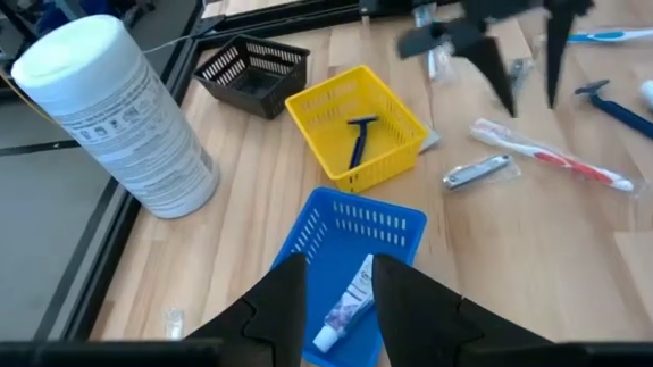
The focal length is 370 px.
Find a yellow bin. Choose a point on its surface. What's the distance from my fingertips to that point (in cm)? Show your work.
Where the fingertips would meet: at (341, 272), depth ≈ 11.0 cm
Yellow bin: at (353, 96), depth ≈ 47.5 cm
Ahead = object depth - fingertip depth = 47.5 - 11.0 = 36.5 cm
Right of the fingertips ≈ 5.0 cm
Down from the fingertips ≈ -16.3 cm
Straight-line distance = √(ahead² + right² + down²) = √(36.5² + 5.0² + (-16.3)²) = 40.3 cm
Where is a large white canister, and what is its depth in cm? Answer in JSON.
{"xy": [85, 74], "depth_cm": 31.0}
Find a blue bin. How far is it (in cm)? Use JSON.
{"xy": [351, 226], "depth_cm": 38.4}
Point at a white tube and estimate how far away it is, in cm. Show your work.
Location: (356, 301)
Edges: (340, 299), (363, 314)
Apparent span = √((363 - 340)² + (314 - 299)²) = 27 px
True span ≈ 2.4 cm
Distance from the camera = focal length × true span / apparent span = 370 × 2.4 / 27 = 32.9 cm
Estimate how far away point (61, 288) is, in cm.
152.8
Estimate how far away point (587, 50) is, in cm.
46.3
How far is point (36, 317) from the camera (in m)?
1.47
